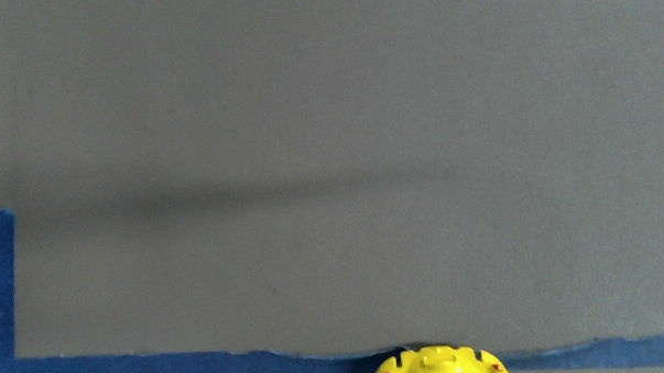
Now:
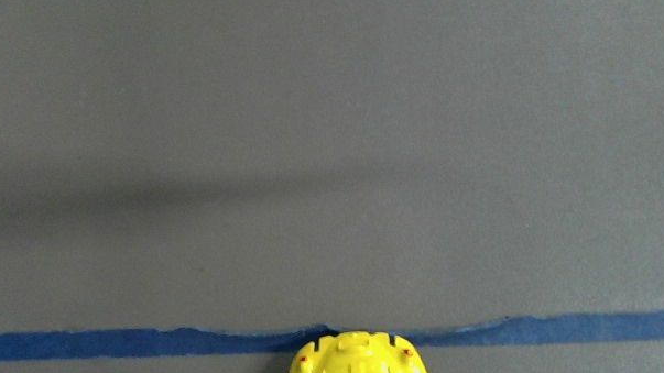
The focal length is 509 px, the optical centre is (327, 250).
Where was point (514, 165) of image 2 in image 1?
[600, 179]
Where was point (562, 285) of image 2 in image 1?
[653, 304]
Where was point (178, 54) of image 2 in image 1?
[248, 71]
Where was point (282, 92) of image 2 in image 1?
[354, 108]
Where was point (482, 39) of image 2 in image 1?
[562, 48]
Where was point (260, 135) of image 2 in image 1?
[332, 152]
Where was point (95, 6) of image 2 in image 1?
[162, 23]
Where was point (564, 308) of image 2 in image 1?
[656, 329]
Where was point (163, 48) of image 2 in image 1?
[232, 65]
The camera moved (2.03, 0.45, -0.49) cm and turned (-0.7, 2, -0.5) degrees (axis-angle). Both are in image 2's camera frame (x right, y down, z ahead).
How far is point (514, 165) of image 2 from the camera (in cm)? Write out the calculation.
Same point in image 1: (600, 179)
Lens distortion: small
Without the rotation = (600, 179) rotated by (0.7, -2, 0.5) degrees = (579, 176)
Parallax in x = 579 - 514 = 65 px
Pixels from centre = 579 - 327 = 252 px
Depth = (focal length · move right - pixels from centre · move ahead) / parallax = (509 · 2.03 - 252 · (-0.49)) / 65 = (1033.27 - (-123.48)) / 65 = 1156.75 / 65 = 17.8 cm
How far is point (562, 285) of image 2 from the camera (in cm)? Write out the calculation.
Same point in image 1: (653, 304)
Lens distortion: small
Without the rotation = (653, 304) rotated by (0.7, -2, 0.5) degrees = (628, 299)
Parallax in x = 628 - 562 = 66 px
Pixels from centre = 628 - 327 = 301 px
Depth = (focal length · move right - pixels from centre · move ahead) / parallax = (509 · 2.03 - 301 · (-0.49)) / 66 = (1033.27 - (-147.49)) / 66 = 1180.76 / 66 = 17.9 cm
